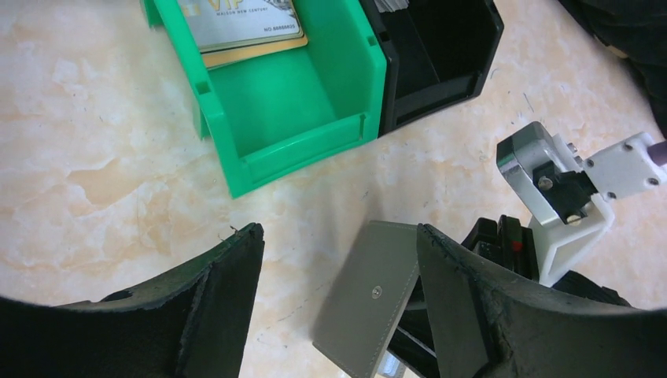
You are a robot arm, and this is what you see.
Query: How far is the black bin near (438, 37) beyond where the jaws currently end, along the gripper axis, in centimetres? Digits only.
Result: 23.2
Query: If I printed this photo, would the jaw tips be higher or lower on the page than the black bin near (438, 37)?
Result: Lower
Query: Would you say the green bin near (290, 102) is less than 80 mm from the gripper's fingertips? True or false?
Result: False
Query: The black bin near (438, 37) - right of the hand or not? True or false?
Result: True
